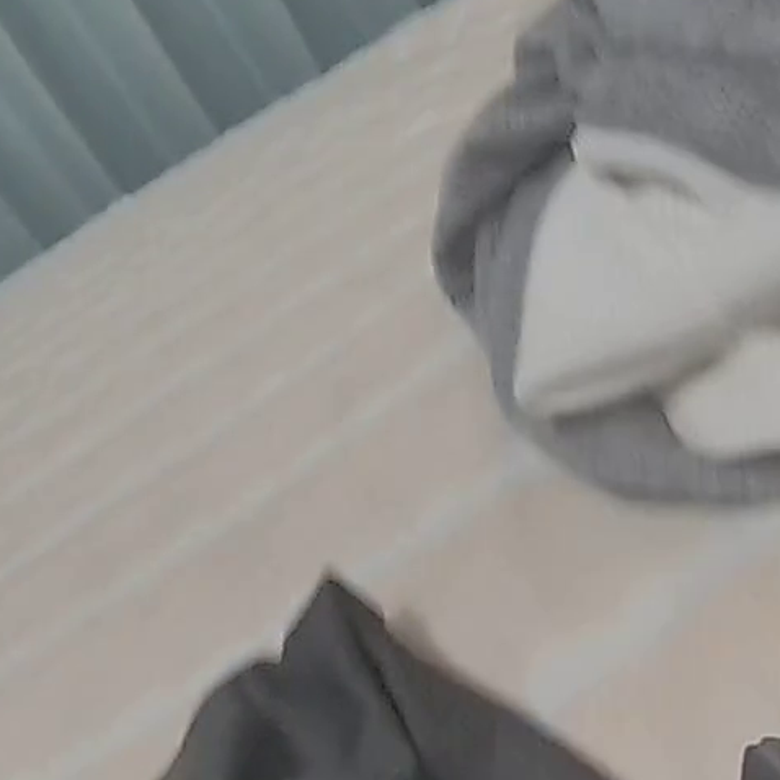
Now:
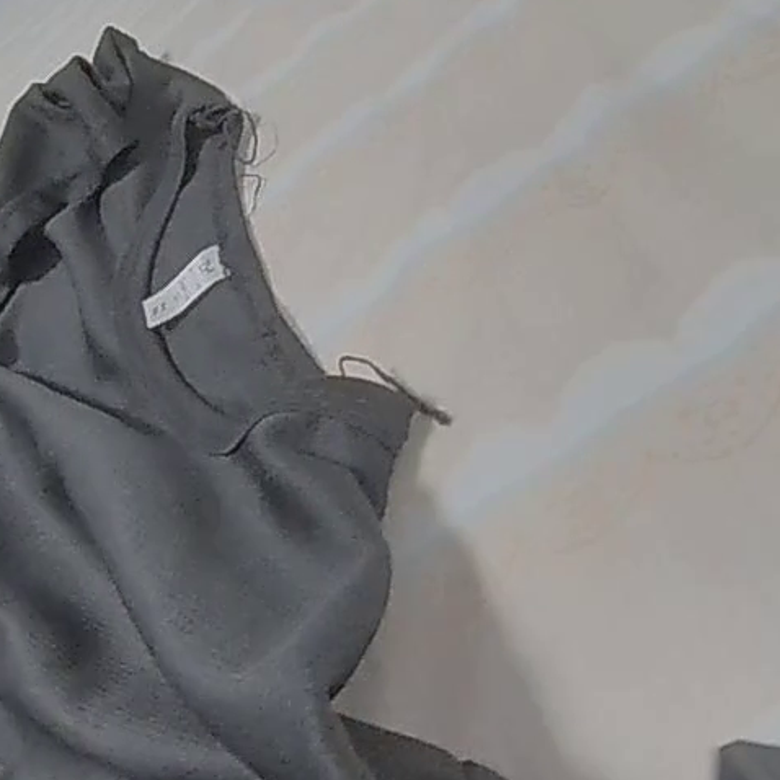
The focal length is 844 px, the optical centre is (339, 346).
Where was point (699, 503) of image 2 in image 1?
out of view
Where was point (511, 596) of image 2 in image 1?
out of view
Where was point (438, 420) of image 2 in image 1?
out of view
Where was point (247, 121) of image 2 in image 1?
out of view
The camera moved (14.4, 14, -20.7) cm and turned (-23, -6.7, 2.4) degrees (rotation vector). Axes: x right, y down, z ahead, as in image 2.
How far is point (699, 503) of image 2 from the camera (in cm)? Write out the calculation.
Match in image 1: out of view, so can't triangulate
Depth by eye ≈ 12.8 cm
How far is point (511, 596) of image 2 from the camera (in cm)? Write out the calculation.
Match in image 1: out of view, so can't triangulate
Depth by eye ≈ 14.0 cm
